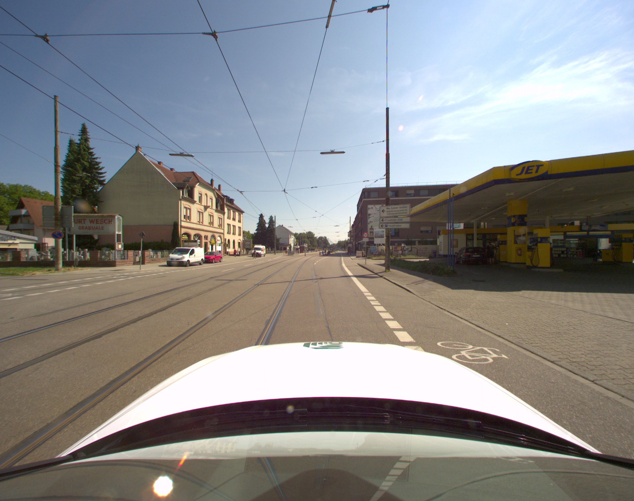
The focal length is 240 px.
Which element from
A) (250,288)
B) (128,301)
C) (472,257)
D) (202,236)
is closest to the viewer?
(128,301)

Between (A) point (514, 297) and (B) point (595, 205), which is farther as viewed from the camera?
(B) point (595, 205)

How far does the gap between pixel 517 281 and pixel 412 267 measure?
720cm

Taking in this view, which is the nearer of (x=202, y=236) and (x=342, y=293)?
(x=342, y=293)

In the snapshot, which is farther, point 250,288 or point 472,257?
point 472,257

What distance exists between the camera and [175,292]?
352 inches

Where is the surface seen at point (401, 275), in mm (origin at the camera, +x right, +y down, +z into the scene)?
(4877, 1420, 13957)

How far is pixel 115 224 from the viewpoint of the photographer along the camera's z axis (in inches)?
858

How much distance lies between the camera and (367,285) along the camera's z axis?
10.7 metres

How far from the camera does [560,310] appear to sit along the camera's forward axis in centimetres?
582

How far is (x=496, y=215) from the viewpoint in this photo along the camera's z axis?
1004 inches

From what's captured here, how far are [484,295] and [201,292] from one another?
9.72 meters

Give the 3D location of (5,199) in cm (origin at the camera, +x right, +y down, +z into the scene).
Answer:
(-9646, -1562, 7583)

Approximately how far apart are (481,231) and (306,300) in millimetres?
29983

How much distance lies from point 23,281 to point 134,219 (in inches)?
1108

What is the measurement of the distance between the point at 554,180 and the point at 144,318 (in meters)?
18.1

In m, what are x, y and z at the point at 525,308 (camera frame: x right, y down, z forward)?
(5.37, 1.46, 6.16)

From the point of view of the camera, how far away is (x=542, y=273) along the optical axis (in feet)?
40.3

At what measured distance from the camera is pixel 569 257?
25.6 meters

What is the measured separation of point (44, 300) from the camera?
7.33 metres

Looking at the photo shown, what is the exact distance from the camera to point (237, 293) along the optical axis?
856cm

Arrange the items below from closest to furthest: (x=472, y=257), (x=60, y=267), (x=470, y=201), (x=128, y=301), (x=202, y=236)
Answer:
1. (x=128, y=301)
2. (x=470, y=201)
3. (x=472, y=257)
4. (x=60, y=267)
5. (x=202, y=236)

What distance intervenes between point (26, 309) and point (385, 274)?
14.4m
